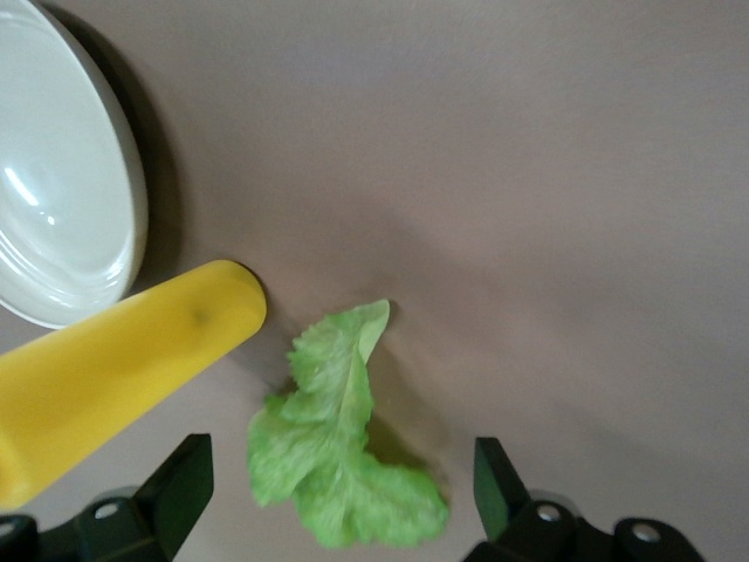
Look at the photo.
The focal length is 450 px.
Answer with one object name: which is closer to the gripper's fingertips, the lettuce leaf near (308, 457) or the plate near (74, 210)? the lettuce leaf
Does sliding the yellow squeeze bottle near (74, 385) across to the plate near (74, 210) bring it closer to the camera or take it farther from the camera? farther
is the robot's hand on the left or right of the yellow squeeze bottle near (74, 385) in this shot? right
To get to the yellow squeeze bottle near (74, 385), what vertical direction in the photo does the plate near (74, 210) need to move in? down
